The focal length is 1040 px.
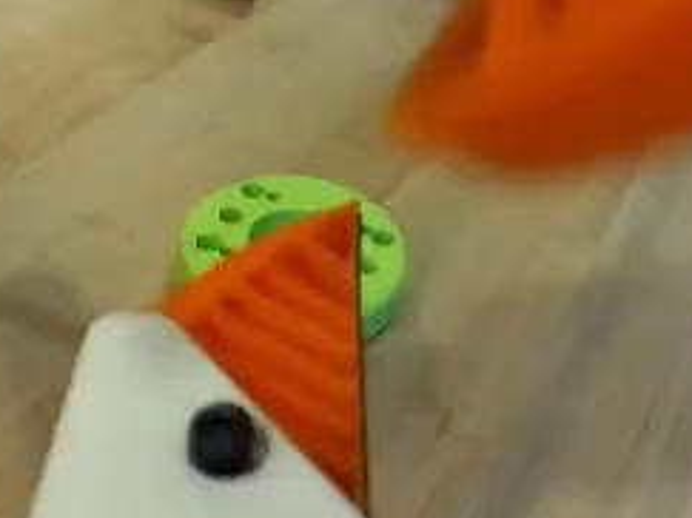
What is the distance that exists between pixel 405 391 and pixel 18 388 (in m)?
0.134

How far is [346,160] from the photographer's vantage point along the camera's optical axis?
1.575ft

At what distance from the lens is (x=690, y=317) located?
0.431 metres

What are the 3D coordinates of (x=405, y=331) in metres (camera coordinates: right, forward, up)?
(0.023, 0.402, -0.028)

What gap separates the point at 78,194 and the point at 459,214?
0.165 m

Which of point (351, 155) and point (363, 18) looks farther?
point (363, 18)

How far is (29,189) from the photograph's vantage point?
43.3 cm

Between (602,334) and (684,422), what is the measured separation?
48 mm

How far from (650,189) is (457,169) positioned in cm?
9.6

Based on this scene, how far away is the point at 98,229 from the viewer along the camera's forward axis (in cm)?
42.0

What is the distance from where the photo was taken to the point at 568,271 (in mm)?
442

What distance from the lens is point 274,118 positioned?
1.635 ft

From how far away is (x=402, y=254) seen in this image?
0.405 meters

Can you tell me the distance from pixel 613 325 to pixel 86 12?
320 millimetres

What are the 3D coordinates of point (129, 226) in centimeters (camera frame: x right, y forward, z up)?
(-8.8, 42.4, 1.4)

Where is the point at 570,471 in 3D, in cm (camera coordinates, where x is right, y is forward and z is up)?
(7.8, 36.1, -7.3)

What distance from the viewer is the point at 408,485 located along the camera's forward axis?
0.347 meters

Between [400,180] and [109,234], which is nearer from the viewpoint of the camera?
[109,234]

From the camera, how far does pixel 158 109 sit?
1.603 ft

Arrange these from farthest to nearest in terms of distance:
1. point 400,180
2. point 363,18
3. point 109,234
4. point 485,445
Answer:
point 363,18
point 400,180
point 109,234
point 485,445

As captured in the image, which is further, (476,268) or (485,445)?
(476,268)

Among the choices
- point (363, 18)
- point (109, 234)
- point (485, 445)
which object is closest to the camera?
point (485, 445)

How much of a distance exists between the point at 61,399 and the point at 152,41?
0.242 m
